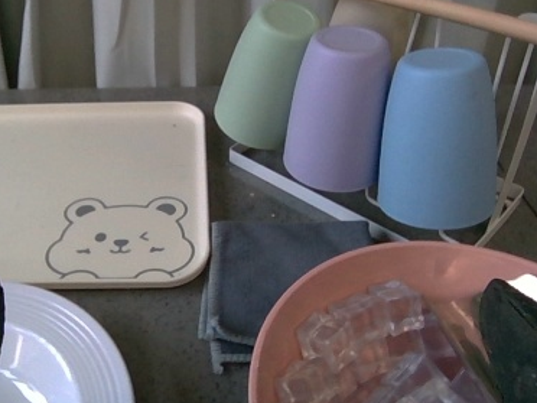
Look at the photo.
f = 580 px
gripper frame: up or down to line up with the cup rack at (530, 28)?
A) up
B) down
B
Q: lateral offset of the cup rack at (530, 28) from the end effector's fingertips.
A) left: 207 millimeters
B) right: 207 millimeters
B
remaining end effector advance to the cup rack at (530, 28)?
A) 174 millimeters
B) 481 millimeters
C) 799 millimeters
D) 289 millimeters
D
